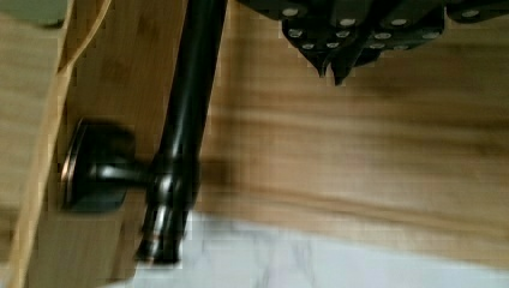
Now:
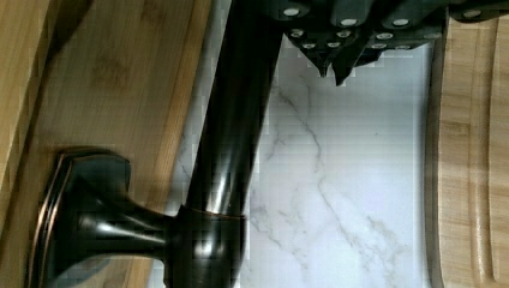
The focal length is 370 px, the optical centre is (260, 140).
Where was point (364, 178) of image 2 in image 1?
hidden
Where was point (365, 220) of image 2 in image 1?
hidden
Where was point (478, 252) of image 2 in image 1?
hidden
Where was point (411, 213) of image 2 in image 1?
hidden
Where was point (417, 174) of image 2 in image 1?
hidden
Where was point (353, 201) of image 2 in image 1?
hidden
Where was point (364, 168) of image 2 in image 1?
hidden
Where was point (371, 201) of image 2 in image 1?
hidden
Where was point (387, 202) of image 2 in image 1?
hidden
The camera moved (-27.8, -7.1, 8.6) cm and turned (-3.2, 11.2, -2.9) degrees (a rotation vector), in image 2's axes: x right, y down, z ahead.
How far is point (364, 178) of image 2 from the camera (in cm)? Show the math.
Match in image 1: hidden, so can't triangulate
Depth by eye ≈ 21.0 cm
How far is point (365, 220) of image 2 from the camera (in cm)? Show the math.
Match in image 1: hidden, so can't triangulate
Depth by eye ≈ 20.8 cm
